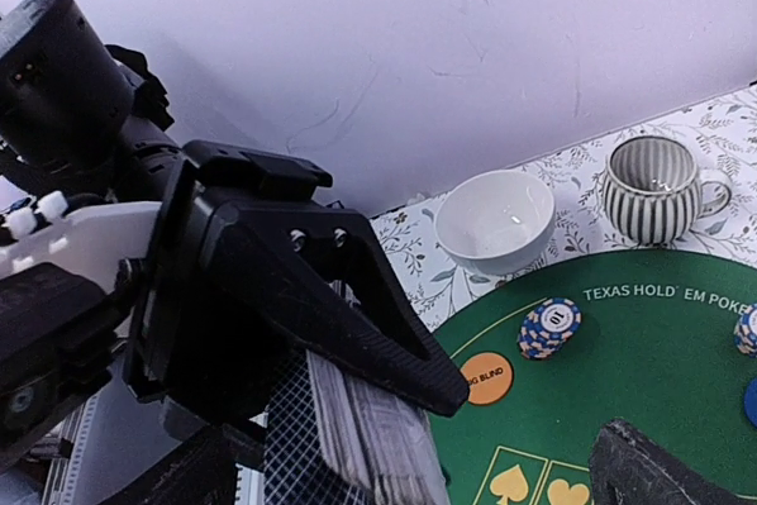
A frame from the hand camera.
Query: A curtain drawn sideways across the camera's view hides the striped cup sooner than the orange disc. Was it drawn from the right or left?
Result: Right.
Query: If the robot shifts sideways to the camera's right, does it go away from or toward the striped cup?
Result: Toward.
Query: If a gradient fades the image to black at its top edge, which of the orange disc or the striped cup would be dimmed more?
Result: The striped cup.
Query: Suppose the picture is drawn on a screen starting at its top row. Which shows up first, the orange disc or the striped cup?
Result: The striped cup.
